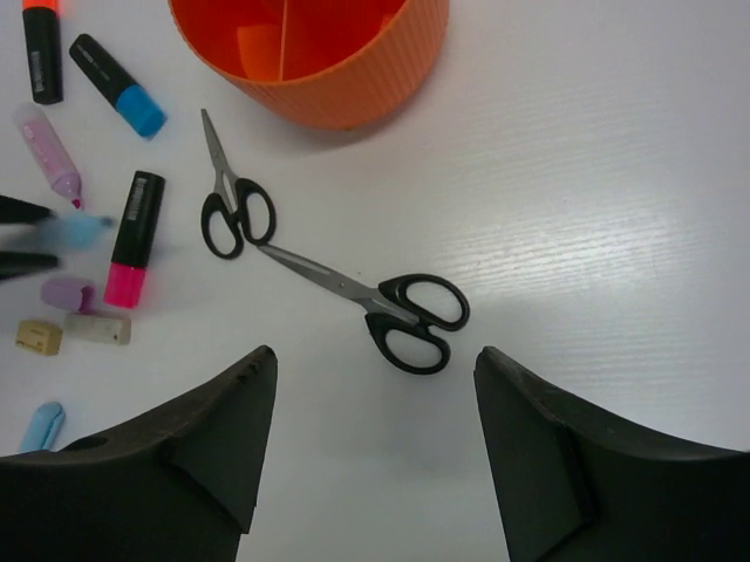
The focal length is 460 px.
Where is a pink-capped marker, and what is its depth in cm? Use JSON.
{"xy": [130, 240], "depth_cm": 34.3}
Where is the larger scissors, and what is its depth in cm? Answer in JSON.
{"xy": [409, 315], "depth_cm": 29.8}
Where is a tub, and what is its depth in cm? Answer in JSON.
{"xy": [311, 47], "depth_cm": 25.7}
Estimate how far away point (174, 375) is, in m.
0.348
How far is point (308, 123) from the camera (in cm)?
28.4
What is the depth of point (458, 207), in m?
0.296
